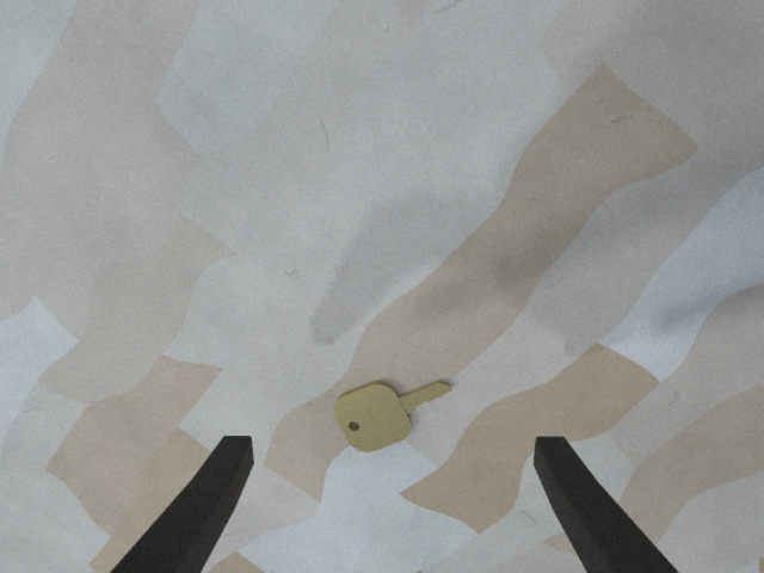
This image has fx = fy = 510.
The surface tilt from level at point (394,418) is 0°.
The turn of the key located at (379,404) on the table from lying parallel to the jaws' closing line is 26°.
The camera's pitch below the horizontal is 72°.
